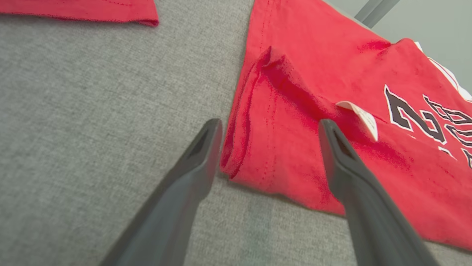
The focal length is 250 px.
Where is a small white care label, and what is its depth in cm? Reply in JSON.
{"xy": [345, 104], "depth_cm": 16.1}
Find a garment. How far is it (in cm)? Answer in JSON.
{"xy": [460, 180], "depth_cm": 18.4}
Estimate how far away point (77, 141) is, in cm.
9.9
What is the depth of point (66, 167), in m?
0.09
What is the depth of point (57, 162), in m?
0.09
